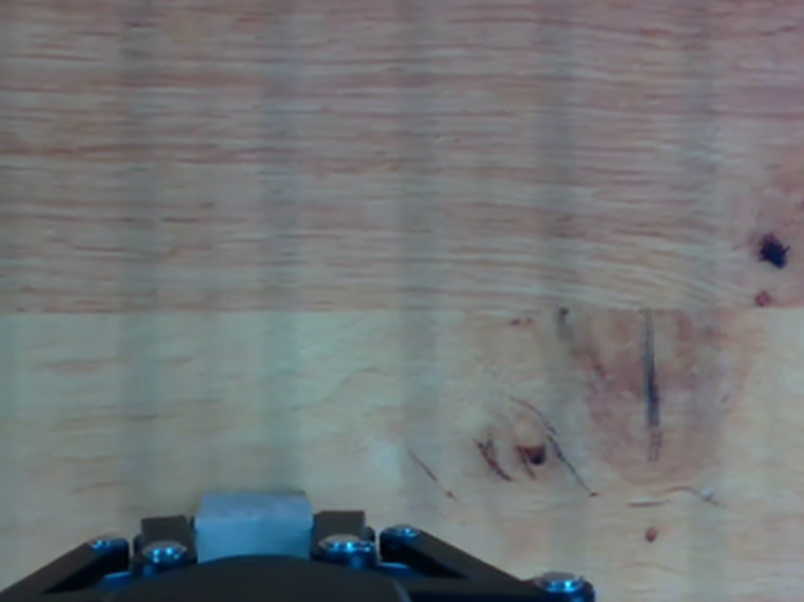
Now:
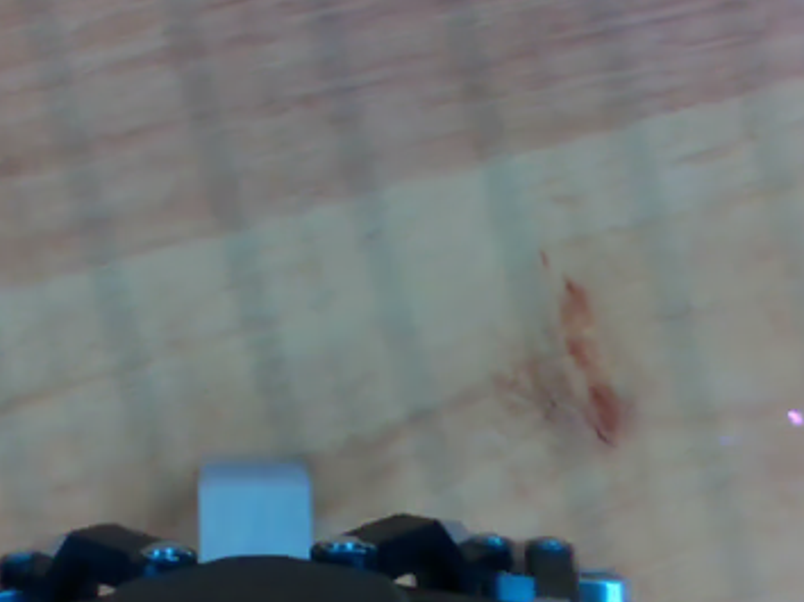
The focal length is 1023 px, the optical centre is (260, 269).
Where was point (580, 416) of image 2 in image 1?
out of view
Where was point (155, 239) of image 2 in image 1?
out of view
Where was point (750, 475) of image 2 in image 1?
out of view
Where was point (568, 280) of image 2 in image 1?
out of view
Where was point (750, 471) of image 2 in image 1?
out of view
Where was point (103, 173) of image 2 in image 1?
out of view
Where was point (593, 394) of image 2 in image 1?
out of view
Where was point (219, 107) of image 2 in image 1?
out of view
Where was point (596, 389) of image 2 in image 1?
out of view
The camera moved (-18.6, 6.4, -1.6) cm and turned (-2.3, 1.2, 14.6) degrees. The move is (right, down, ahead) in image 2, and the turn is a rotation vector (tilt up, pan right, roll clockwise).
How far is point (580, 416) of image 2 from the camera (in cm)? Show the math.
Same point in image 1: out of view, so can't triangulate
Depth by eye ~ 30.8 cm
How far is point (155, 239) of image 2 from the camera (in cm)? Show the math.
Same point in image 1: out of view, so can't triangulate
Depth by eye ~ 30.3 cm
